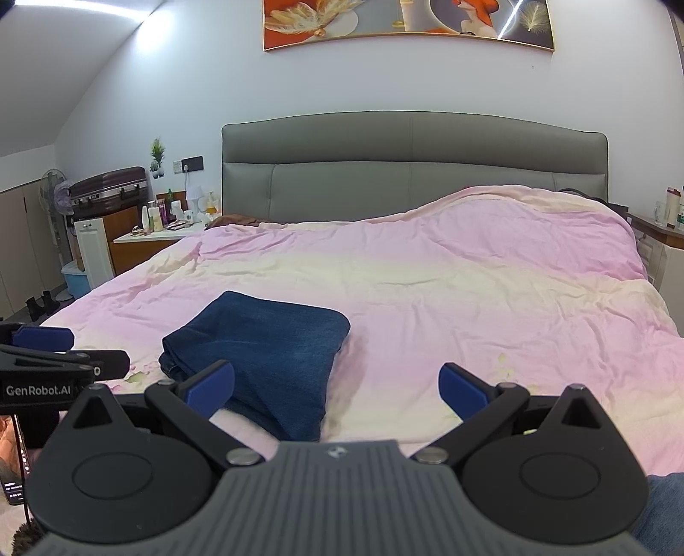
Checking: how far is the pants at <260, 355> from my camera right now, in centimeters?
49.3 centimeters
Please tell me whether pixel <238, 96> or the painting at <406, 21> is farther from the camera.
pixel <238, 96>
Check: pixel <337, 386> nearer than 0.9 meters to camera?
yep
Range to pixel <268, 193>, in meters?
1.442 meters
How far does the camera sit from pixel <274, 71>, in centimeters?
137.9 centimeters
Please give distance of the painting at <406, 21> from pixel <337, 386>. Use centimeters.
158.2 centimeters
